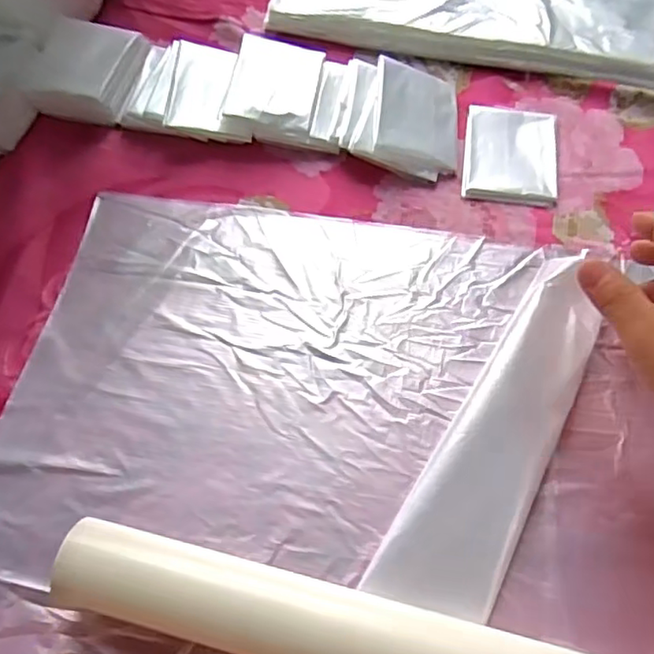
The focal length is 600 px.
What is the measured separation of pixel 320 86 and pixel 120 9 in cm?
21.9

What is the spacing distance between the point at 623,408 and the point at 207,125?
33.5 cm

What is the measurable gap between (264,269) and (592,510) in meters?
0.240

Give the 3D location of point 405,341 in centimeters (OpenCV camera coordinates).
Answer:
(4.8, 0.9, 36.9)

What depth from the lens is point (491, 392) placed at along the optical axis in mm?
331

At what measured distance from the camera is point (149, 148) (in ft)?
1.489

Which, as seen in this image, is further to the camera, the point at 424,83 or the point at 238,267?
the point at 424,83

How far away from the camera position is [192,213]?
42.1 cm

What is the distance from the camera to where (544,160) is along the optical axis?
0.428 meters

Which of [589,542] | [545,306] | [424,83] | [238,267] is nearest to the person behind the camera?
[589,542]

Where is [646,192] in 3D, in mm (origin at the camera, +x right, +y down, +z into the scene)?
(221, -93, 417)

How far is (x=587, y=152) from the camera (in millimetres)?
437

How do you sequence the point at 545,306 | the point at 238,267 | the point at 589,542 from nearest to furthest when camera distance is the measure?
1. the point at 589,542
2. the point at 545,306
3. the point at 238,267

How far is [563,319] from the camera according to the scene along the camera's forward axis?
344 mm

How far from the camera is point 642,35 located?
0.474m

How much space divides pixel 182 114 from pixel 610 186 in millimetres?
307

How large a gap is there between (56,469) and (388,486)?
186 millimetres

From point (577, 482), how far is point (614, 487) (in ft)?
0.065

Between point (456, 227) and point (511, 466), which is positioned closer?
point (511, 466)

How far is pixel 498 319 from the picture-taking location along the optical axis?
37.5 cm

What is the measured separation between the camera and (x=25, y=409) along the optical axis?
1.180 ft

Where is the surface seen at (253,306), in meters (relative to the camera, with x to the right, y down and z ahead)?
(-0.047, -0.013, 0.389)

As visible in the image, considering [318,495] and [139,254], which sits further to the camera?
[139,254]
